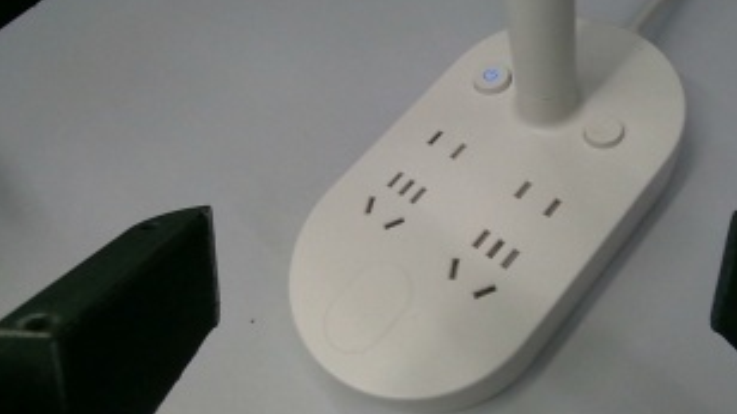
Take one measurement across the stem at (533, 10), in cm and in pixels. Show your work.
Physical span ≈ 2.0 cm
Endpoints: (507, 12), (574, 9)
Apparent span = √((574 − 507)² + (12 − 9)²) = 67 px
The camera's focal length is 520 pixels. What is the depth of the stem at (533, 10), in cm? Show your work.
Depth = focal length × physical span / apparent span = 520 × 2.0 / 67 = 15.5 cm
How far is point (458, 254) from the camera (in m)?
0.183
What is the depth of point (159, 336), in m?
0.074
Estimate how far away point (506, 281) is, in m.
0.173
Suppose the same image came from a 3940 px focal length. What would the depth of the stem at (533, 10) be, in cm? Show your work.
Depth = focal length × physical span / apparent span = 3940 × 2.0 / 67 = 117.6 cm
